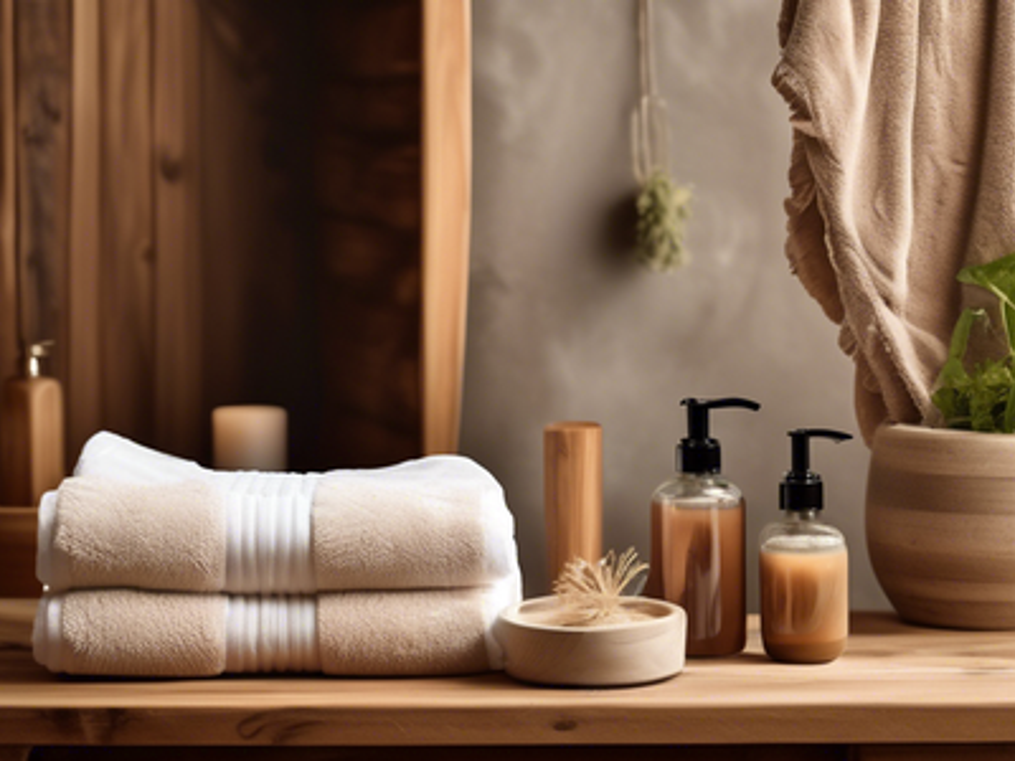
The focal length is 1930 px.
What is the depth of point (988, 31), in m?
1.62
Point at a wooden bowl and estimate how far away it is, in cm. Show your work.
Location: (592, 645)
Edges: (501, 643), (683, 648)
Size in the image = √((683 − 501)² + (648 − 643)²) = 182 px
Real size ≈ 12.8 cm
Depth = focal length × real size / size in the image = 1930 × 12.8 / 182 = 135.7 cm
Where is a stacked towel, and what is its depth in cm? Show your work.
Location: (272, 566)
Edges: (39, 566), (516, 572)
Size in the image = √((516 − 39)² + (572 − 566)²) = 477 px
Real size ≈ 34.0 cm
Depth = focal length × real size / size in the image = 1930 × 34.0 / 477 = 137.6 cm
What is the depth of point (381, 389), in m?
1.67
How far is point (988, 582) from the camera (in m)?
1.51
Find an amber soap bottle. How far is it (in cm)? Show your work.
Location: (701, 539)
Edges: (696, 399), (706, 653)
Size in the image = √((706 − 696)² + (653 − 399)²) = 254 px
Real size ≈ 19.2 cm
Depth = focal length × real size / size in the image = 1930 × 19.2 / 254 = 145.9 cm
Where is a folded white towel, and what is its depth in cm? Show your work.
Location: (272, 635)
Edges: (34, 635), (491, 630)
Size in the image = √((491 − 34)² + (635 − 630)²) = 457 px
Real size ≈ 32.5 cm
Depth = focal length × real size / size in the image = 1930 × 32.5 / 457 = 137.3 cm
